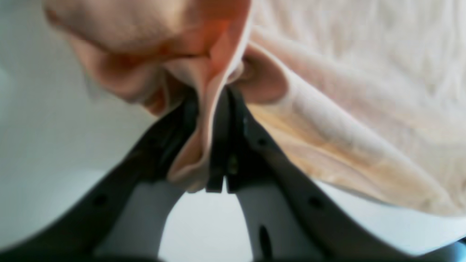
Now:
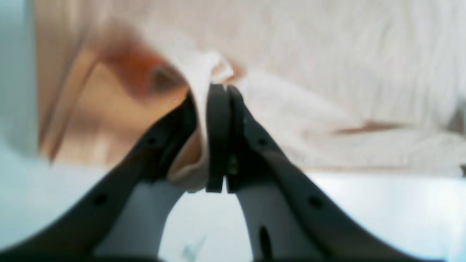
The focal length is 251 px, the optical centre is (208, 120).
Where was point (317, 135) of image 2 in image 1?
[373, 6]
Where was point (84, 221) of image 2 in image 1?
on the gripper
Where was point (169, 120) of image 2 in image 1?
on the gripper
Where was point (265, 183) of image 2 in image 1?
on the gripper
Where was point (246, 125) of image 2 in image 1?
on the gripper
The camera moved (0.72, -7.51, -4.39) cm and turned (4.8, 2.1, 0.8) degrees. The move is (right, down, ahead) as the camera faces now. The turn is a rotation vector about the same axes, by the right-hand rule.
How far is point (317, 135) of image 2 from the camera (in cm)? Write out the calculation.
Match in image 1: (373, 6)
Lens distortion: small
With the camera's turn undone = (373, 6) rotated by (-4.8, -2.1, -0.8) degrees = (354, 31)
Parallax in y = 31 - 135 = -104 px
Pixels from centre = 31 - 120 = -89 px
Depth = (focal length · move down - pixels from centre · move ahead) / parallax = (251 · (-7.51) - (-89) · (-4.39)) / (-104) = (-1885.01 - 390.71) / (-104) = -2275.72 / (-104) = 21.9 cm
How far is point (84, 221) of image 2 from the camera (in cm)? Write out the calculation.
Match in image 1: it moves with the camera, so can't triangulate
Depth by eye ≈ 5.6 cm
